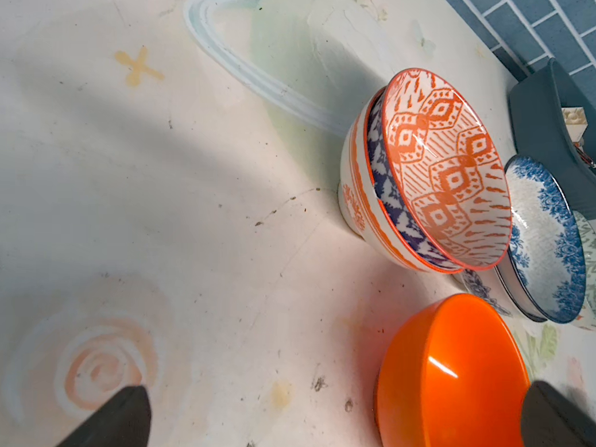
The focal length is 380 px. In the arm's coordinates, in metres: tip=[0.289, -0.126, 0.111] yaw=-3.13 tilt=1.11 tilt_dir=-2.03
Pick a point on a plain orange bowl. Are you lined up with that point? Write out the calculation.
Plain orange bowl: pixel (455, 380)
Spot straight below the gripper: (171, 383)
Gap right in the picture ≈ 0.181 m
Gap up in the picture ≈ -0.001 m
Picture right, in the arm's axes = (cos(yaw), sin(yaw)) = (cos(-3.13), sin(-3.13)) = (-1.000, -0.012)
Picture up, in the arm's axes = (-sin(yaw), cos(yaw)) = (0.012, -1.000)
Move = gap right * picture right + gap up * picture up = 0.181 * (-1.000, -0.012) + (-0.001) * (0.012, -1.000) = (-0.181, -0.001) m
New position = tip + move = (0.289, -0.126) + (-0.181, -0.001) = (0.108, -0.127) m
Length of the move = sqrt((-0.181)^2 + (-0.001)^2) = 0.181 m
Lined up (within 0.02 m)? 0.181 >= 0.02, so no
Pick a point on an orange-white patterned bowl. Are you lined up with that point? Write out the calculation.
Orange-white patterned bowl: pixel (443, 154)
Spot straight below the gripper: (171, 383)
Gap right in the picture ≈ 0.153 m
Gap up in the picture ≈ 0.135 m
Picture right, in the arm's axes = (cos(yaw), sin(yaw)) = (cos(-3.13), sin(-3.13)) = (-1.000, -0.012)
Picture up, in the arm's axes = (-sin(yaw), cos(yaw)) = (0.012, -1.000)
Move = gap right * picture right + gap up * picture up = 0.153 * (-1.000, -0.012) + 0.135 * (0.012, -1.000) = (-0.151, -0.137) m
New position = tip + move = (0.289, -0.126) + (-0.151, -0.137) = (0.138, -0.263) m
Length of the move = sqrt((-0.151)^2 + (-0.137)^2) = 0.204 m
Lined up (within 0.02 m)? 0.204 >= 0.02, so no
